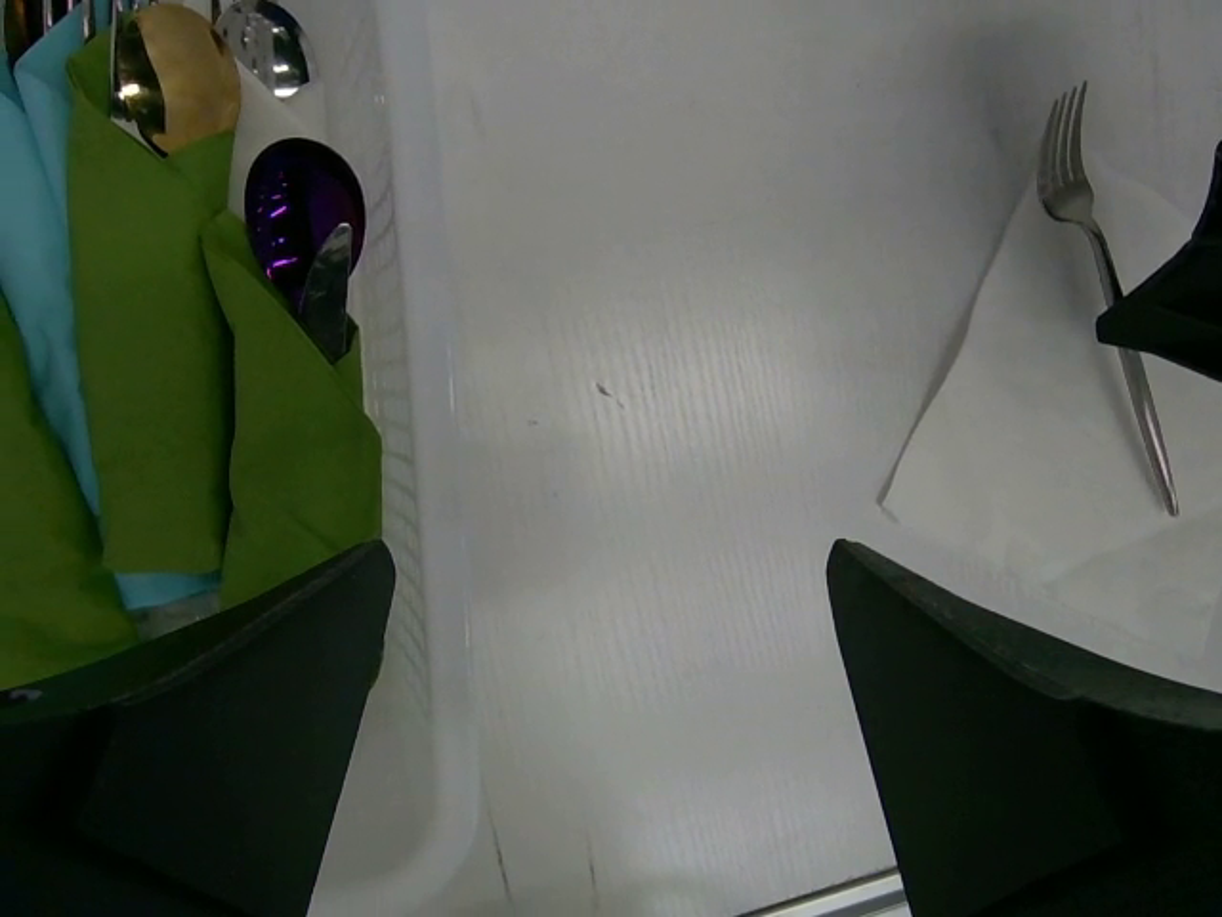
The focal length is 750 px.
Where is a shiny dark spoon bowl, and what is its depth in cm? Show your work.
Position in the image: (302, 190)
Edge pixels: (254, 250), (353, 175)
Apparent size = sqrt((353 - 254)^2 + (250 - 175)^2) = 124 px
Physical size ≈ 4.2 cm
Distance = focal length * physical size / apparent size = 750 * 4.2 / 124 = 25.4 cm
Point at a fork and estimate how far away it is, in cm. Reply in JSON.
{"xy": [1066, 195], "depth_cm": 35.8}
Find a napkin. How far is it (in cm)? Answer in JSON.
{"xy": [1024, 472], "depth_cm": 37.3}
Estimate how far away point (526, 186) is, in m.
0.31
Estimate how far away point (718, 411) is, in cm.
33.8
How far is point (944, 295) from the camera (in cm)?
35.3
